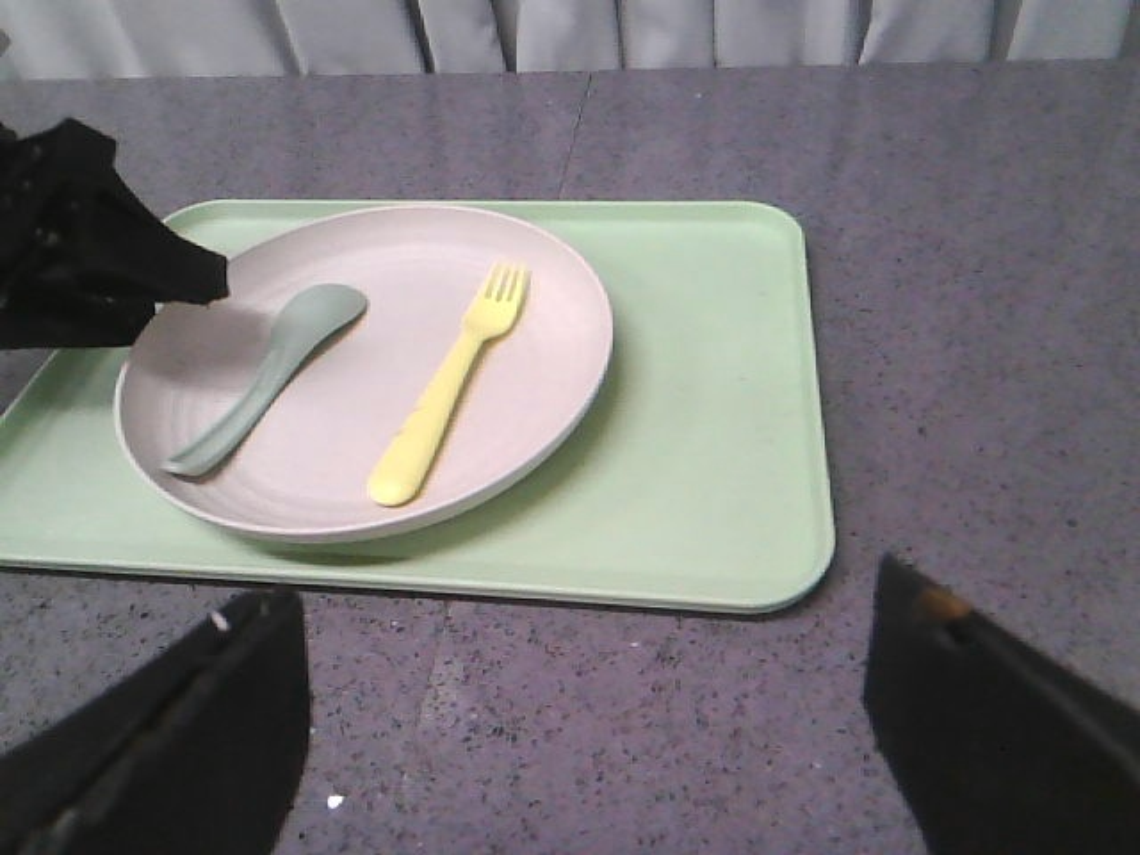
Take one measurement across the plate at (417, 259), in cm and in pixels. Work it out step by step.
True size ≈ 22.1 cm
Edge pixels: (128, 454), (604, 296)
Size in pixels = √((604 − 128)² + (454 − 296)²) = 502 px
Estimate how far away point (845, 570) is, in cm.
33.4
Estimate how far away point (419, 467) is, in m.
0.38
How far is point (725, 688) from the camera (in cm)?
30.5
